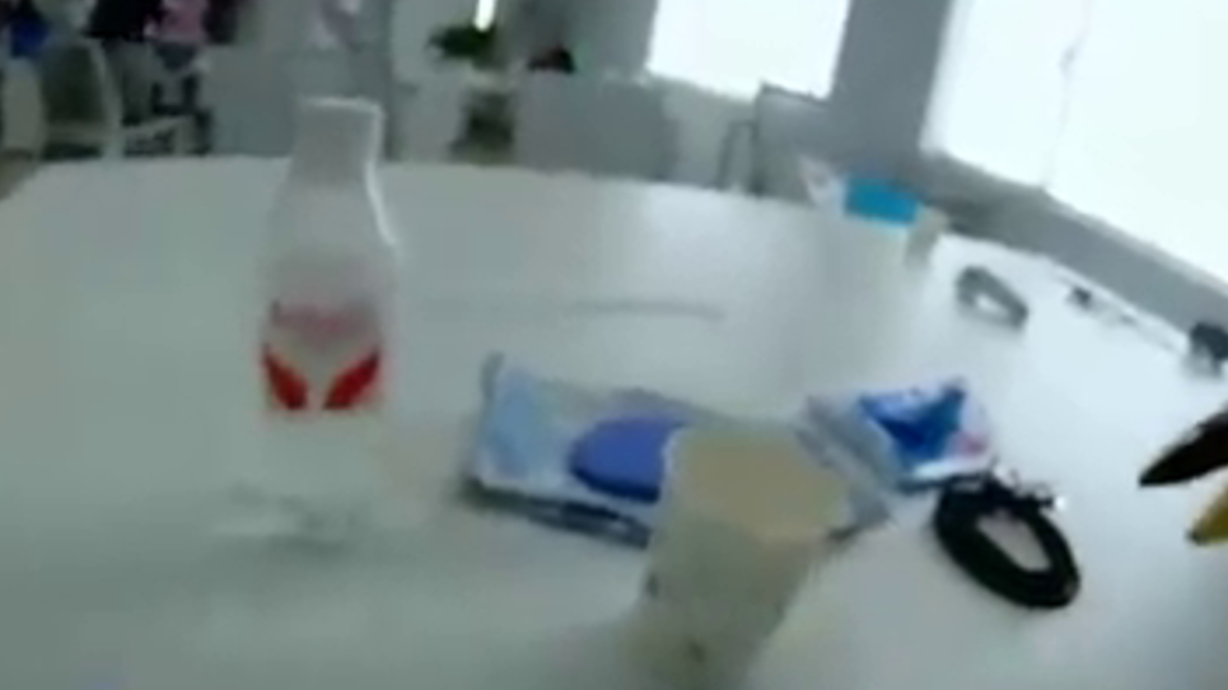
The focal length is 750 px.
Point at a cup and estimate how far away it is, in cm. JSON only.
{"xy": [743, 513], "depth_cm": 23.4}
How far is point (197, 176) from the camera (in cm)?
86.1
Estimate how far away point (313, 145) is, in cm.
23.9
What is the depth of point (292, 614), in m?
0.265
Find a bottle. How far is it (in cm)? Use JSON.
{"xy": [334, 246], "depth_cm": 25.0}
